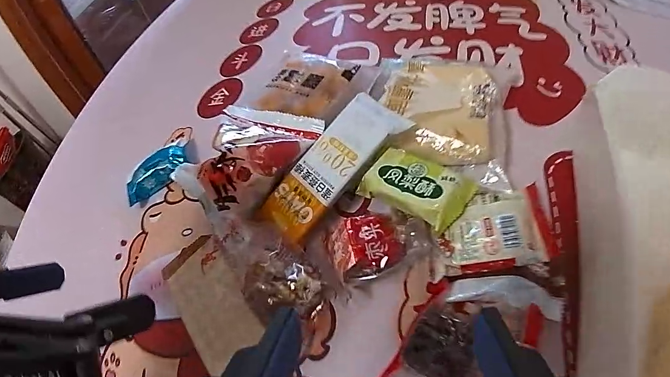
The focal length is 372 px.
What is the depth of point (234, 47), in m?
0.418
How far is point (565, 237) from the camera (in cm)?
24.3
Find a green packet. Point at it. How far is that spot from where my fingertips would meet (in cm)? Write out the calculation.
Where the fingertips would meet: at (390, 320), depth ≈ 12.9 cm
Green packet: at (418, 189), depth ≈ 23.2 cm
Forward = object depth - fingertip depth = 23.2 - 12.9 = 10.3 cm
Right of the fingertips ≈ 1.9 cm
Down from the fingertips ≈ -5.4 cm
Straight-line distance = √(forward² + right² + down²) = √(10.3² + 1.9² + (-5.4)²) = 11.8 cm
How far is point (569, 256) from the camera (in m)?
0.234
